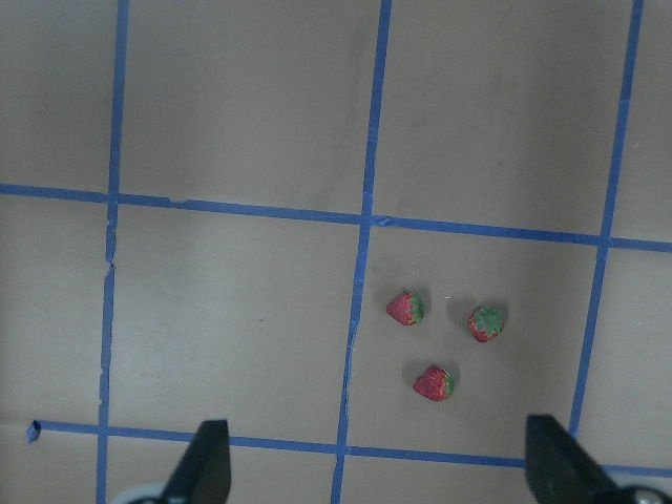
**Question:** For my lab report, what is the width of the strawberry at pixel <404, 309>? Reply in plain English.
**Answer:** Edge to edge, the strawberry at pixel <404, 309> spans 3.0 cm.

**Question:** How far is the strawberry at pixel <404, 309> from where the picture was taken? Reply in plain English.
**Answer:** The depth of the strawberry at pixel <404, 309> is 45.7 cm.

